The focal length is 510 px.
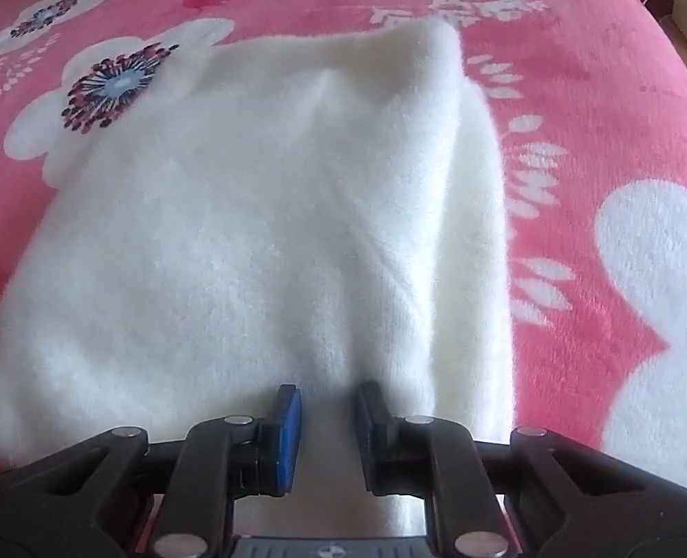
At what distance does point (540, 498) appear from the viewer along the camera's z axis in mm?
72

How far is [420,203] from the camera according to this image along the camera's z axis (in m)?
0.163

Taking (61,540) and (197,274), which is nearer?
(61,540)

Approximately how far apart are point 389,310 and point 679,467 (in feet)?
0.438

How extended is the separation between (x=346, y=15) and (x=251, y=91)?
21.5 centimetres

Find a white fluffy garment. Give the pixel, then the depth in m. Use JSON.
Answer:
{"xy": [253, 230], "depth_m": 0.168}

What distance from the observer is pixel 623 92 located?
28.1 centimetres

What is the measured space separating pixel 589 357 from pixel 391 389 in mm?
100

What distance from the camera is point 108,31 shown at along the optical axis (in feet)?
1.654

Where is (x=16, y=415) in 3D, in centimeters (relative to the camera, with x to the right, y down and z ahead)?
(-11.4, 4.8, 14.9)

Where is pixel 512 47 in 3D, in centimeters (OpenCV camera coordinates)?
(12.0, -16.3, 32.6)

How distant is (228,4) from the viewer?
48.0cm

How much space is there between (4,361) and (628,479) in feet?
0.639

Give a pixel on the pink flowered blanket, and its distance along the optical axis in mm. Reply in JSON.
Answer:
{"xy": [577, 77], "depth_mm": 296}

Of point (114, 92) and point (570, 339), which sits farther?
point (114, 92)

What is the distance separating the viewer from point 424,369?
14.4 centimetres

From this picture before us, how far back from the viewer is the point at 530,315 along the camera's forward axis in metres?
0.206

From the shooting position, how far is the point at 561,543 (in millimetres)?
56

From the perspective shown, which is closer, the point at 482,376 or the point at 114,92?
the point at 482,376
